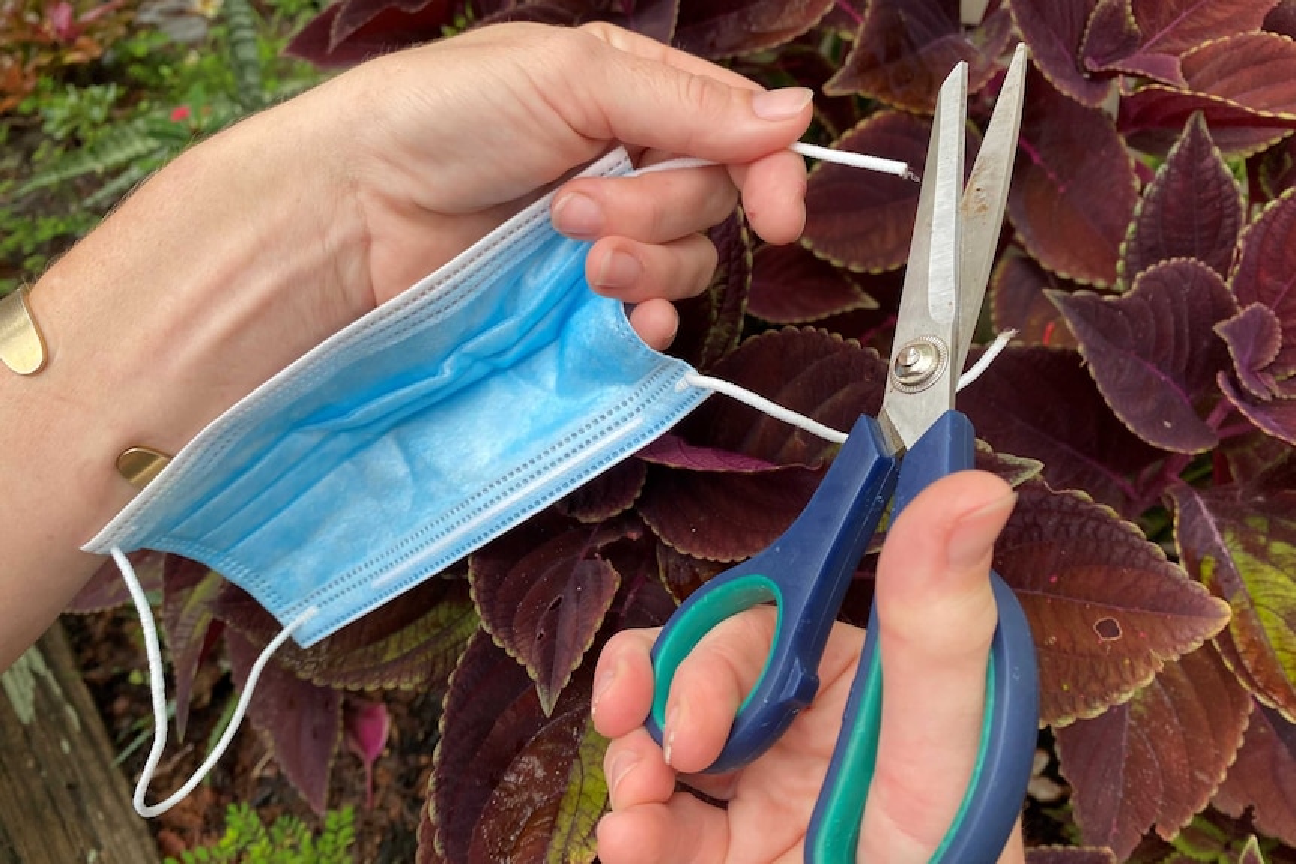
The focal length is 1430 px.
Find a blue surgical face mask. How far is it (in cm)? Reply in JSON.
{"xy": [414, 445], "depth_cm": 39.6}
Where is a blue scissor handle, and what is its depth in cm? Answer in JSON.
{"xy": [794, 591], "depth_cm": 30.2}
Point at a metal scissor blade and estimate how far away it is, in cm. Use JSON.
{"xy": [929, 280], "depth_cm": 30.3}
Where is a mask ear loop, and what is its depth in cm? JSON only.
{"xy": [163, 696], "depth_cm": 35.7}
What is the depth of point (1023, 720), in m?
0.240
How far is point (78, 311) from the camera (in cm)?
36.8
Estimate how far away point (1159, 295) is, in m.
0.367
